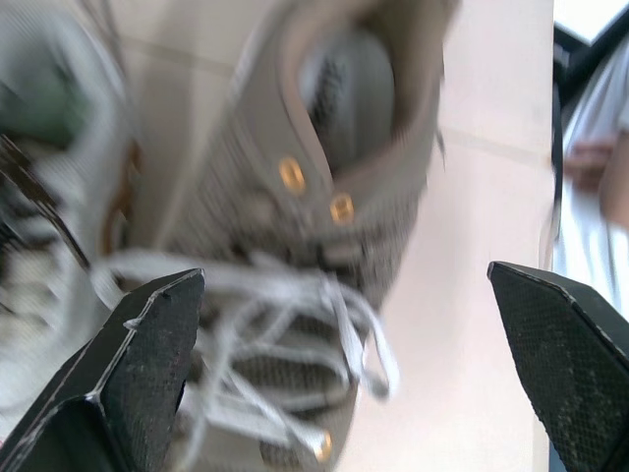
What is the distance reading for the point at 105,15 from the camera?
0.19m

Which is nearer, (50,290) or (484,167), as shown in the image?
(50,290)

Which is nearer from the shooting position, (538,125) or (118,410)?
(118,410)

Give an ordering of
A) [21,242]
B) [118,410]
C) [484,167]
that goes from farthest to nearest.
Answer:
[484,167] → [21,242] → [118,410]

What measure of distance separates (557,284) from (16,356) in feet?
0.52

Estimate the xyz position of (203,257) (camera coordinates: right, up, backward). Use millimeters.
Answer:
(-37, -7, -132)

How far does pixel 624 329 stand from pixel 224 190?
0.357 ft

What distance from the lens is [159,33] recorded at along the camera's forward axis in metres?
0.20

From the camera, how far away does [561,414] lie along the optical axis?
7.3cm

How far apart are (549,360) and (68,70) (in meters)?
0.17

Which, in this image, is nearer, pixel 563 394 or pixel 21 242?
pixel 563 394

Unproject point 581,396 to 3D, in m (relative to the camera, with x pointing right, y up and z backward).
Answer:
(0.047, -0.028, -0.067)

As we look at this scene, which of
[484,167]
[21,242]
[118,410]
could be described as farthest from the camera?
[484,167]

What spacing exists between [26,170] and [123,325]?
8.8cm

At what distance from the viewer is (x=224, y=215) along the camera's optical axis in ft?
0.42

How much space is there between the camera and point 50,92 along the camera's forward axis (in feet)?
0.46

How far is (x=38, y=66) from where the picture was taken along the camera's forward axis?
140 millimetres

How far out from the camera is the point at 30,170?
12.3 cm

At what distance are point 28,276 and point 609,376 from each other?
156mm

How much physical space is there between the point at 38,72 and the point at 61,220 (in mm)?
60

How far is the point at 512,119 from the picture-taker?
0.855 ft

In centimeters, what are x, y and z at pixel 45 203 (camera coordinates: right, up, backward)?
(-8.6, 1.1, -12.3)

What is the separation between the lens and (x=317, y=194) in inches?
4.40
